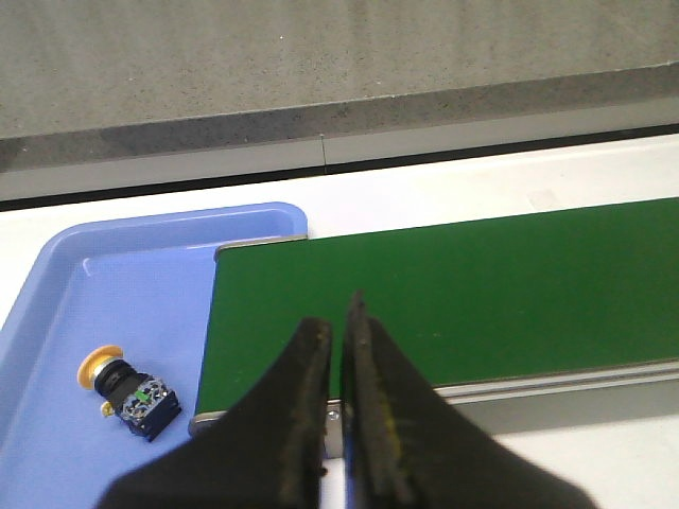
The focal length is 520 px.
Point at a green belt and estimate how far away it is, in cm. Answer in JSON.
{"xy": [477, 297], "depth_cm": 37.9}
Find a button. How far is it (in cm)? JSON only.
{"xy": [126, 392], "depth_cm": 38.5}
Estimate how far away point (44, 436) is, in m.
0.400
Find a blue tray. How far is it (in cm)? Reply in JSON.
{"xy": [64, 287], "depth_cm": 50.9}
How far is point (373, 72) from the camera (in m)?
0.601
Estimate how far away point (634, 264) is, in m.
0.389
